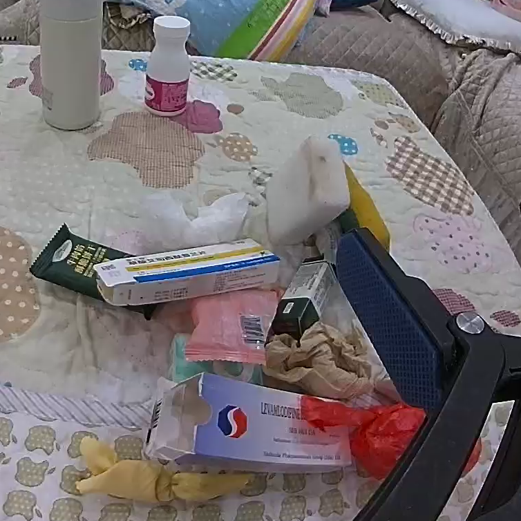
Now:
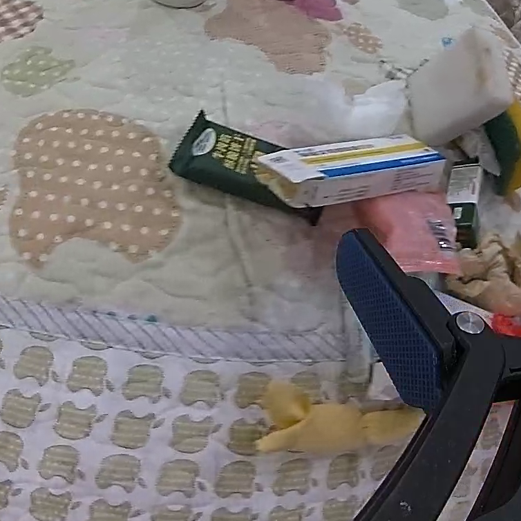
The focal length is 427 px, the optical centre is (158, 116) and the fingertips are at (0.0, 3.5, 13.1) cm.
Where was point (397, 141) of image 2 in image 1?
[236, 246]
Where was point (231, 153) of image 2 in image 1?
[82, 260]
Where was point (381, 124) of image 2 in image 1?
[221, 231]
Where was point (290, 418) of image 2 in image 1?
[98, 467]
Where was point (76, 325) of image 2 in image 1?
out of view
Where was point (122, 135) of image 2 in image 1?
[3, 243]
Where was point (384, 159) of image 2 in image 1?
[210, 264]
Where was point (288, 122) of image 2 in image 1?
[141, 232]
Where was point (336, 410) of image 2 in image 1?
[139, 466]
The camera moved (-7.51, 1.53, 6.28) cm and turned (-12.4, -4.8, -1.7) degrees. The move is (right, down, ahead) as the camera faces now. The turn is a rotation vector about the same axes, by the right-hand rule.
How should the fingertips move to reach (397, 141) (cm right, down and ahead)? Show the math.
Same point in image 1: (236, 246)
Lens distortion: too large to triangulate
Depth ≈ 24.6 cm
Right of the camera ≈ 15.6 cm
Down from the camera ≈ 1.6 cm
Offset = (right, down, depth) − fingertips = (15.6, 1.6, 24.6) − (0.0, 3.5, 13.1) = (15.6, -1.9, 11.5) cm
Would the fingertips close on that exact spot? no
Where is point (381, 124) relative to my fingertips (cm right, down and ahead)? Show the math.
Same point in image 1: (221, 231)
Lens distortion: too large to triangulate
Depth ≈ 25.4 cm
Right of the camera ≈ 14.7 cm
Down from the camera ≈ 0.5 cm
Offset = (right, down, depth) − fingertips = (14.7, 0.5, 25.4) − (0.0, 3.5, 13.1) = (14.7, -3.0, 12.3) cm
Would the fingertips close on that exact spot? no
